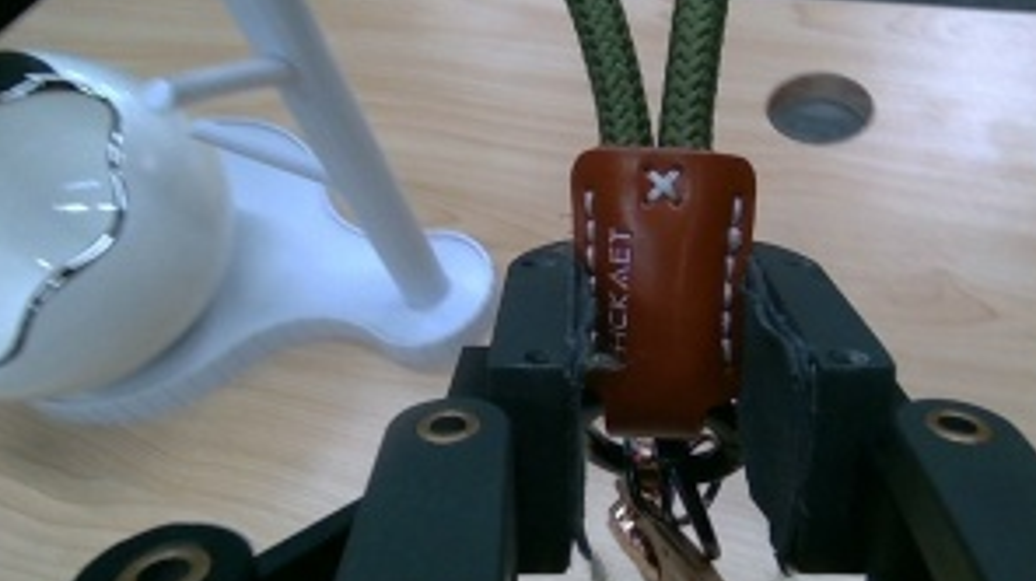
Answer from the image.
What would you say the width of the brown tag at column 663, row 201 is?
A. 76 millimetres B. 158 millimetres C. 17 millimetres D. 36 millimetres
Answer:
C
How long is the brown tag at column 663, row 201 please?
A. 34 millimetres B. 60 millimetres
Answer:
A
Find the real distance, not the image one, between the white stand at column 379, row 281 and the glossy white bowl at column 43, row 208.
A. 312 millimetres B. 150 millimetres
Answer:
B
